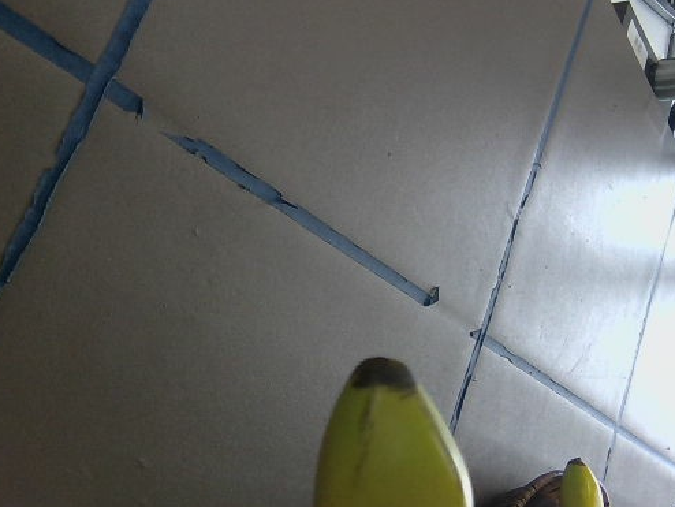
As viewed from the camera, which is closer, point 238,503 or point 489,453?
point 238,503

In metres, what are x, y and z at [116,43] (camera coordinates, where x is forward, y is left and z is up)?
(0.300, 0.104, 0.099)

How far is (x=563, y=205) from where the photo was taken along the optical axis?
0.662 meters

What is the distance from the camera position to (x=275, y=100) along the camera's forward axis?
0.373m

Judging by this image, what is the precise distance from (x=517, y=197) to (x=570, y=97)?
0.139 meters

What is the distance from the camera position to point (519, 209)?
59.6 cm

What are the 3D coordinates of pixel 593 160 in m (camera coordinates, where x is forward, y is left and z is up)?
(0.704, -0.282, 0.102)

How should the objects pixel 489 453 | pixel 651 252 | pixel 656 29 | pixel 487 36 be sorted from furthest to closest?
pixel 656 29, pixel 651 252, pixel 489 453, pixel 487 36

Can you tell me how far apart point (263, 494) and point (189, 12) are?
28.4 centimetres

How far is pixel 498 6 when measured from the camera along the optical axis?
0.533 meters

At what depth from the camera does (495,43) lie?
0.536m

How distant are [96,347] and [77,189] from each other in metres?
0.077

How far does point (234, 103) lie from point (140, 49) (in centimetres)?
6.0

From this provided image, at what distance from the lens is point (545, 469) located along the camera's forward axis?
2.278 feet

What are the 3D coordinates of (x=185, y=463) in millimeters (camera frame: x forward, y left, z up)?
(351, 85, -117)

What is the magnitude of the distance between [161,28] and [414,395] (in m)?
0.236

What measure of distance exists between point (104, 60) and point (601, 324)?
662 millimetres

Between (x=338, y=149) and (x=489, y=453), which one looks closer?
(x=338, y=149)

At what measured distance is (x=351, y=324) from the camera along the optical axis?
17.38 inches

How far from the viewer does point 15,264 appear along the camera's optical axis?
10.88 inches

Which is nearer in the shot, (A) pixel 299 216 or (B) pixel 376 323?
(A) pixel 299 216

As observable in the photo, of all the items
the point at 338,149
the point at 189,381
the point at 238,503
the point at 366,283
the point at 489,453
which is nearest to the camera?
the point at 189,381

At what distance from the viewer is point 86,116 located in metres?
0.293
